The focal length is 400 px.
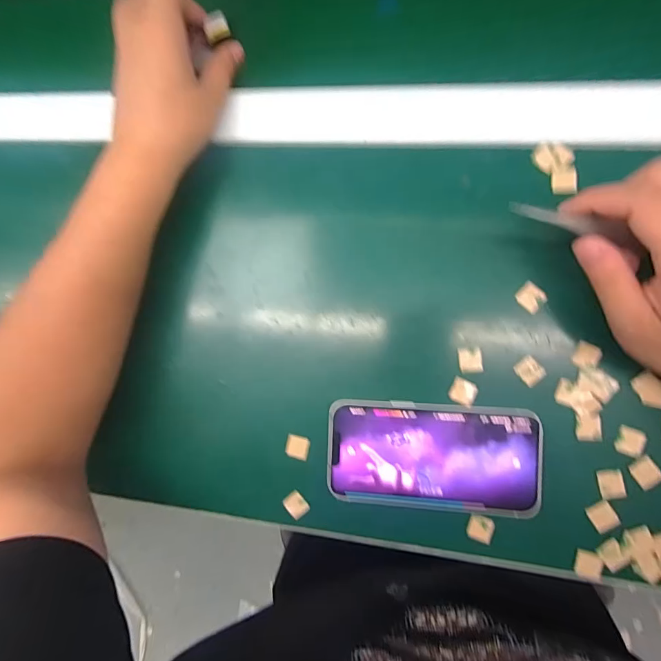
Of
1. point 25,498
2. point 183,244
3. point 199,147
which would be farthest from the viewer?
point 183,244

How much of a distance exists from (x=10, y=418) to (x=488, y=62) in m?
0.80

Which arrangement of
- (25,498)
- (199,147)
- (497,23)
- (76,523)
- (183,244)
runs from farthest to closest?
(497,23) → (183,244) → (199,147) → (76,523) → (25,498)

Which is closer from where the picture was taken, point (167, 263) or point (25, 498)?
point (25, 498)

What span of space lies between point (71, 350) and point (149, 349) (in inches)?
2.99

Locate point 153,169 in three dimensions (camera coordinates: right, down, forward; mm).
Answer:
(-123, -112, 276)

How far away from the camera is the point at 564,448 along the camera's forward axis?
27.5 centimetres

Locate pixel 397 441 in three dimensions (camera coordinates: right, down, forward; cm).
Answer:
(4.8, 8.0, 28.6)

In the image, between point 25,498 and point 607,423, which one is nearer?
point 25,498

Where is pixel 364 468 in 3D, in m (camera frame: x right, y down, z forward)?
(0.025, 0.101, 0.289)

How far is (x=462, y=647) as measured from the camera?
10.15 inches

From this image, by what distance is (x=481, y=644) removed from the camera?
10.22 inches

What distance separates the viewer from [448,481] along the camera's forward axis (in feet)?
0.92

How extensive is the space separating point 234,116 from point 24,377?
23.7cm

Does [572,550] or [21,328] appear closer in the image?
[21,328]

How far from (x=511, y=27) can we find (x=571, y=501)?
27.80 inches

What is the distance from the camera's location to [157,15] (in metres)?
0.26

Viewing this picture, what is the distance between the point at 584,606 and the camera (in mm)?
332

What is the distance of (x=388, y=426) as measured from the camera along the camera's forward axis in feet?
0.94

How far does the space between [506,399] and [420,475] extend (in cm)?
8.1

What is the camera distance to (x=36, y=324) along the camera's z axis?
0.806ft

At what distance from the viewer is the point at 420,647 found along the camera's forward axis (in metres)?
0.25

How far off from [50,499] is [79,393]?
6.7 centimetres
